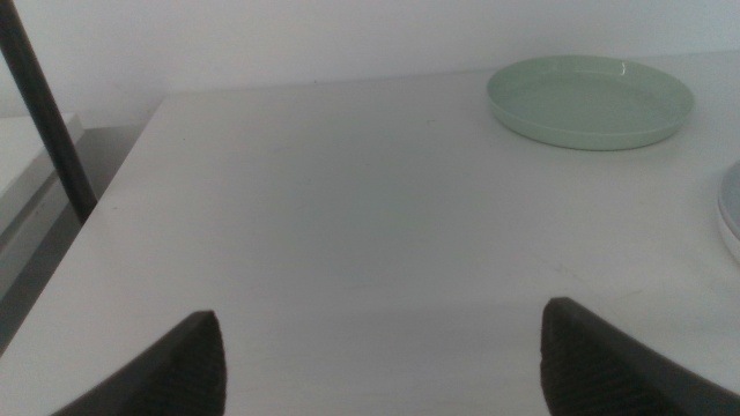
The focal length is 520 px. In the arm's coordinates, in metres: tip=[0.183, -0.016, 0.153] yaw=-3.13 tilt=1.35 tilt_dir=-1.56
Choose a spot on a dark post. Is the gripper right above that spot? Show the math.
Dark post: at (47, 110)
Spot straight below the gripper: below the image
Error right in the image ≈ -0.230 m
Error up in the image ≈ 0.267 m
Image right, in the arm's axes = (cos(yaw), sin(yaw)) = (cos(-3.13), sin(-3.13)) = (-1.000, -0.012)
Image up, in the arm's axes = (-sin(yaw), cos(yaw)) = (0.012, -1.000)
Move = error right · image right + error up · image up = -0.230 · (-1.000, -0.012) + 0.267 · (0.012, -1.000) = (0.233, -0.264) m
New position = tip + move = (0.183, -0.016) + (0.233, -0.264) = (0.416, -0.280) m
Distance to move = √(0.233² + (-0.264)²) = 0.352 m
Lined up (within 0.02 m)? 0.352 ≥ 0.02, so no
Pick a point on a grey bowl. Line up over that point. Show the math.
Grey bowl: at (731, 208)
Spot straight below the gripper: below the image
Error right in the image ≈ 0.250 m
Error up in the image ≈ 0.223 m
Image right, in the arm's axes = (cos(yaw), sin(yaw)) = (cos(-3.13), sin(-3.13)) = (-1.000, -0.012)
Image up, in the arm's axes = (-sin(yaw), cos(yaw)) = (0.012, -1.000)
Move = error right · image right + error up · image up = 0.250 · (-1.000, -0.012) + 0.223 · (0.012, -1.000) = (-0.247, -0.226) m
New position = tip + move = (0.183, -0.016) + (-0.247, -0.226) = (-0.064, -0.242) m
Distance to move = √((-0.247)² + (-0.226)²) = 0.335 m
Lined up before moving (within 0.02 m)? 0.335 ≥ 0.02, so no
